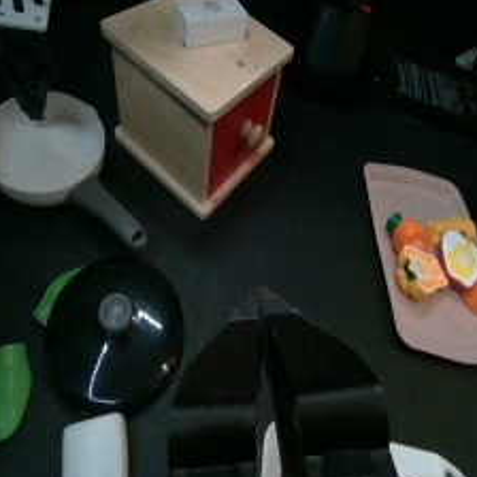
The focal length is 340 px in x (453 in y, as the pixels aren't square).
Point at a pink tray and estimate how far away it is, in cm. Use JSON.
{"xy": [439, 331], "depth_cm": 39.1}
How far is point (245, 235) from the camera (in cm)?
40.7
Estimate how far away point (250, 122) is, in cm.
39.7
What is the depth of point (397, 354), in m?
0.368
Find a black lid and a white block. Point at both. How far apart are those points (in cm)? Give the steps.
Black lid: pixel (113, 331), depth: about 28.0 cm
White block: pixel (203, 15), depth: about 36.1 cm
Difference in the image plane: about 25.1 cm
Depth difference = 36.1 - 28.0 = 8.1 cm
Straight-line distance = sqrt(difference in the image plane^2 + depth difference^2) = sqrt(25.1^2 + 8.1^2) = 26.4 cm
